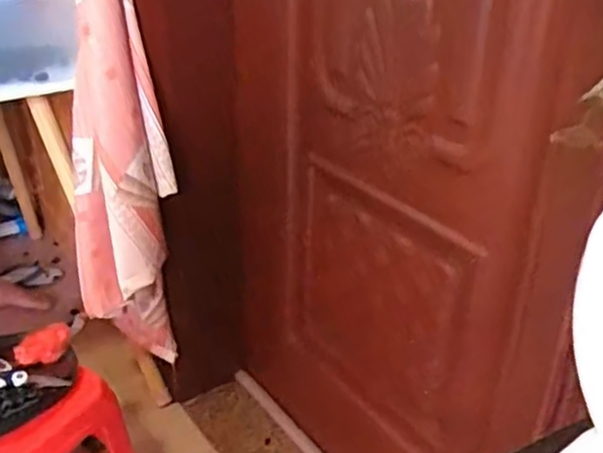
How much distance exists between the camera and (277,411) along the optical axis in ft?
4.987

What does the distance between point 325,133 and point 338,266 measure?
0.262m

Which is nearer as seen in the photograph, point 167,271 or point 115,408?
point 115,408

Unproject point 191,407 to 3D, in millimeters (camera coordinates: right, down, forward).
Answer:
(-247, 406, 1544)

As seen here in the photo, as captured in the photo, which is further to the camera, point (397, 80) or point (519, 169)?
point (397, 80)

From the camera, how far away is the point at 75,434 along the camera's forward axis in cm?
111.5

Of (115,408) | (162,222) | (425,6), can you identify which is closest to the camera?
(425,6)

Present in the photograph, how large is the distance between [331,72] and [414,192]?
21.6cm

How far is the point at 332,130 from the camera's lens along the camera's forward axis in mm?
1074

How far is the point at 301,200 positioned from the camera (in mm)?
1234

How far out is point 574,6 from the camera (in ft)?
2.209

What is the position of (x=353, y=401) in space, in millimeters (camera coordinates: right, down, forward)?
(107, 360, 1420)

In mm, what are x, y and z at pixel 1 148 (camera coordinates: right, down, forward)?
(-1182, -306, 2724)

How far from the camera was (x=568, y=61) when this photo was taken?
2.361 feet

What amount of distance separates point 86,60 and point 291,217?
438 millimetres

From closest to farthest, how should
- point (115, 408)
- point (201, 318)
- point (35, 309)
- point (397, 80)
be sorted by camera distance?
point (397, 80)
point (115, 408)
point (201, 318)
point (35, 309)

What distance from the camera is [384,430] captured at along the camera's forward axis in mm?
1421

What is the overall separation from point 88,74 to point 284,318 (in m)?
0.583

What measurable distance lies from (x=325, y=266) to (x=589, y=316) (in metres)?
0.908

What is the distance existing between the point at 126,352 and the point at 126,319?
31.2cm

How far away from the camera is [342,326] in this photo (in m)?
1.317

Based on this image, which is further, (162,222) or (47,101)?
(47,101)

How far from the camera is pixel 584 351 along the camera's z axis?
0.366 metres
